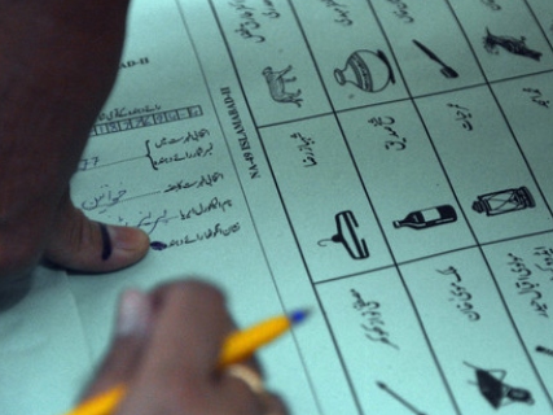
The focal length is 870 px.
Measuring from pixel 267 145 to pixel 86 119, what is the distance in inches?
5.6

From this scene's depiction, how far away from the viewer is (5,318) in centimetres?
45

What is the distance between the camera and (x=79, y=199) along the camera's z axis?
485 mm

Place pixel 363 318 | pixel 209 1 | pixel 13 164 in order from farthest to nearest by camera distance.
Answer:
1. pixel 209 1
2. pixel 363 318
3. pixel 13 164

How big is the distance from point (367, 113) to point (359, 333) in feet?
0.49

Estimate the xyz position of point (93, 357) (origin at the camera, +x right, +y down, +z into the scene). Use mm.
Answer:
(-91, 74, 435)

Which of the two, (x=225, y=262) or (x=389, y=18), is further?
(x=389, y=18)

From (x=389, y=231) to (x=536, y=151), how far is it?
0.36 feet

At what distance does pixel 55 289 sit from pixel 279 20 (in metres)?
0.23

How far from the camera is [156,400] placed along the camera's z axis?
223 mm

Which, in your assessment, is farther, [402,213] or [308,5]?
[308,5]

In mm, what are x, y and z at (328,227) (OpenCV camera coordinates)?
(29, 11, 480)

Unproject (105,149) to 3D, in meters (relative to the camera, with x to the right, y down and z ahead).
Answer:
(-0.10, -0.03, 0.51)

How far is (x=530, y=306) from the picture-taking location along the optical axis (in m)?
0.46

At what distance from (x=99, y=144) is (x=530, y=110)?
26cm

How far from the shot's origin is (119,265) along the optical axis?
1.51ft

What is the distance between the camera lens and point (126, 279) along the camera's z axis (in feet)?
1.51

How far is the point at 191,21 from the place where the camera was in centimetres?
56

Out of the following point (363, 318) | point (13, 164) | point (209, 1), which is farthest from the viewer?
point (209, 1)

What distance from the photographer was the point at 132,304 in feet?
0.83

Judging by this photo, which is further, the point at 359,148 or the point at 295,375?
the point at 359,148

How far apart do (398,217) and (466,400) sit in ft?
0.36

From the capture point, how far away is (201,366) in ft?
0.77
